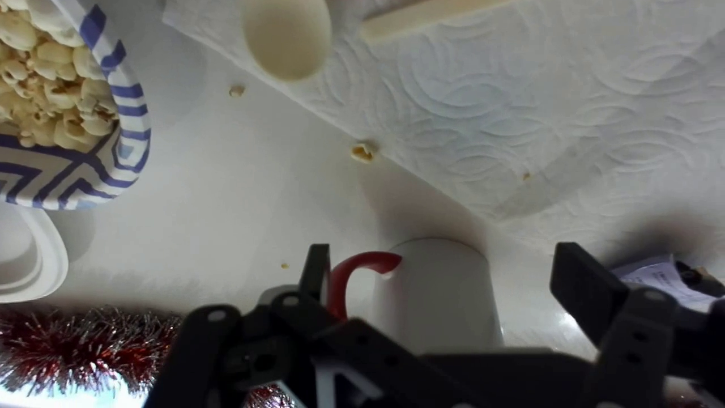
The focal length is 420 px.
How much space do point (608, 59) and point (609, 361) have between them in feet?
0.441

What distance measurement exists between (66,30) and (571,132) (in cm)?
21.8

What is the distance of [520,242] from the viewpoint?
24.3 cm

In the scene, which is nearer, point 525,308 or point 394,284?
point 394,284

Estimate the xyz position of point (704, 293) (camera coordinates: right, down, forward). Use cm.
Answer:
(17.4, 4.4, 21.4)

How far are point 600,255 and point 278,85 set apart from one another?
0.203 m

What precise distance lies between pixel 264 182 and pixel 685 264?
232 mm

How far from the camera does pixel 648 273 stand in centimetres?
22.1

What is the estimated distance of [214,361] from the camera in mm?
91

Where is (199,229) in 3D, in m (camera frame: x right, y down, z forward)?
(-0.108, 0.015, 0.271)

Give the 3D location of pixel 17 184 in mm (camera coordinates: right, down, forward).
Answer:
(-179, -12, 213)

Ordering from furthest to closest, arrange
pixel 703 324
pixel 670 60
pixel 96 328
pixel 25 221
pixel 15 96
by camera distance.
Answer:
pixel 96 328 → pixel 25 221 → pixel 15 96 → pixel 670 60 → pixel 703 324

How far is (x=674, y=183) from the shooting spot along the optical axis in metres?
0.203

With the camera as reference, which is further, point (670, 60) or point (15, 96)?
point (15, 96)

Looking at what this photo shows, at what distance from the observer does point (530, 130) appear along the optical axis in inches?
7.52

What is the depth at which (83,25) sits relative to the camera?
145 millimetres

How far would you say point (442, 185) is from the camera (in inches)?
8.65

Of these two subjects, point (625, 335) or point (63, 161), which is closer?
point (625, 335)

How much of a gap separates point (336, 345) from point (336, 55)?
131mm

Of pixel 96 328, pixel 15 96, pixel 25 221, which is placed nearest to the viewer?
pixel 15 96

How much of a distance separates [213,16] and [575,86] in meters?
0.155

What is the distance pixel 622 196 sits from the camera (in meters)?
0.211

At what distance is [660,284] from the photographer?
219 mm
